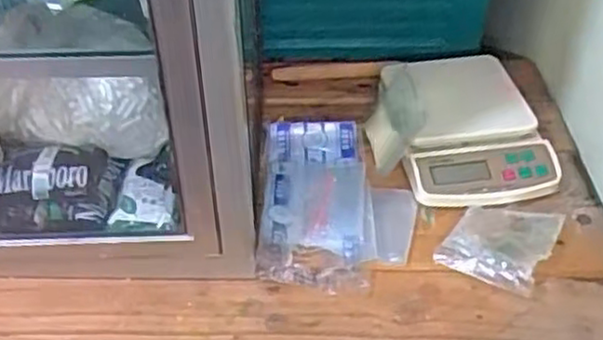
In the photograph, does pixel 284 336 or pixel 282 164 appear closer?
pixel 284 336

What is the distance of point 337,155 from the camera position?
2.748 feet

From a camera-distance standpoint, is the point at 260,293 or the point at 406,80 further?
the point at 406,80

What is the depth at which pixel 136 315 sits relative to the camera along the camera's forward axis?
682mm

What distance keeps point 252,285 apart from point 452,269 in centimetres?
20.1

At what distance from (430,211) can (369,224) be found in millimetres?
78

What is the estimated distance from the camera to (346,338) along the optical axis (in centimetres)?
67.0

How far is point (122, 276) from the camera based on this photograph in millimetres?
709

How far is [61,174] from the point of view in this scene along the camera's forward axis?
0.673 meters

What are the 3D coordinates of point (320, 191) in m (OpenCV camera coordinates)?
(0.020, 0.023, 0.778)

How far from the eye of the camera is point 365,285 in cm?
71.4

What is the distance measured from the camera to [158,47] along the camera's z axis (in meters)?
0.569

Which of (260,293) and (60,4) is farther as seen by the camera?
(260,293)

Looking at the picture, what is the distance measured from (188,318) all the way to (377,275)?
0.638 ft

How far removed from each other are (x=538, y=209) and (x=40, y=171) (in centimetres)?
52.1

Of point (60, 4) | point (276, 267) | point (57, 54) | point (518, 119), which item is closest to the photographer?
point (57, 54)

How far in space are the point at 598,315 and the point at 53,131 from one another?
1.864ft

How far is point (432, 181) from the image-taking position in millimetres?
781

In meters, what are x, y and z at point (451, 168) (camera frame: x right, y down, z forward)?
(0.162, -0.002, 0.789)

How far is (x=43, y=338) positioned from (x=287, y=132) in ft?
1.172

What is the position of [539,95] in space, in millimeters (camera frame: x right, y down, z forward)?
(314, -99, 976)

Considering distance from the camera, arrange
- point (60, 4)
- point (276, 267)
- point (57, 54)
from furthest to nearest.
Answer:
point (276, 267) > point (60, 4) > point (57, 54)

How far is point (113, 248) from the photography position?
67.7cm
